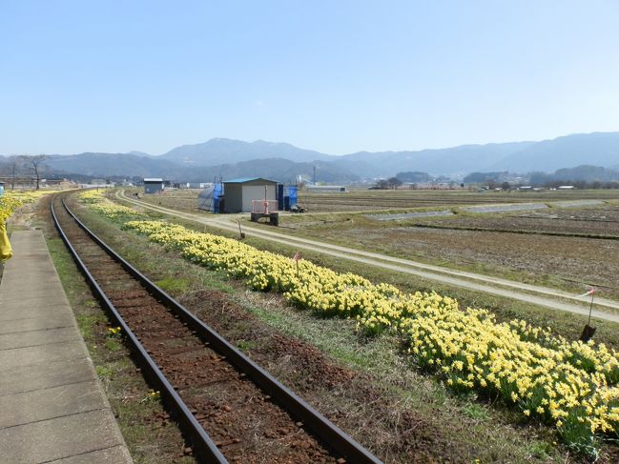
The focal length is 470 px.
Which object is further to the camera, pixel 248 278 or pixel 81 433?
pixel 248 278

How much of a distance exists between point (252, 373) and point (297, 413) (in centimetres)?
153

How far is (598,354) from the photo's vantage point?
810cm

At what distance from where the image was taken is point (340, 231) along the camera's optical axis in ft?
115

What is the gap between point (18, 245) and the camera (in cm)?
2236

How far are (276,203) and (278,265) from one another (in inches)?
1009

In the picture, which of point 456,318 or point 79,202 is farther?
point 79,202

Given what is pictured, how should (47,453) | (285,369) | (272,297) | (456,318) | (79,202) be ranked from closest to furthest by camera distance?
(47,453)
(285,369)
(456,318)
(272,297)
(79,202)

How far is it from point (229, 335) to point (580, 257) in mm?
19563

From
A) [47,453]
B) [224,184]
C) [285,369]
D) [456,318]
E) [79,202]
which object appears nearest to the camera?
[47,453]

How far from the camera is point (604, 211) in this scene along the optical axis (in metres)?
56.8

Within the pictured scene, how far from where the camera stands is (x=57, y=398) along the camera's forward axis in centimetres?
683

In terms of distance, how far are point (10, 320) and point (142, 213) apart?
1393 inches

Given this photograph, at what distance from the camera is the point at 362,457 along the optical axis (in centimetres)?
533

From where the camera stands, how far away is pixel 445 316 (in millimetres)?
10364

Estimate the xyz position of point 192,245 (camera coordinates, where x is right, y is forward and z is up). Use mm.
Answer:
(-5416, 21474, -619)

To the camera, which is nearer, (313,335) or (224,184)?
(313,335)

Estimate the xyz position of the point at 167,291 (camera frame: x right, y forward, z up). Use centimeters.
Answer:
(-432, 1415, -180)

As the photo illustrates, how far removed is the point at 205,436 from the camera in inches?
224

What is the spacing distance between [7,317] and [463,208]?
54517 mm

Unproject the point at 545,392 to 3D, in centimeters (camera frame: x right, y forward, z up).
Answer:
(344, 679, -234)

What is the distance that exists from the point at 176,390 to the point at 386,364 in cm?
369

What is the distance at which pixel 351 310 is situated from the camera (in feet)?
37.5
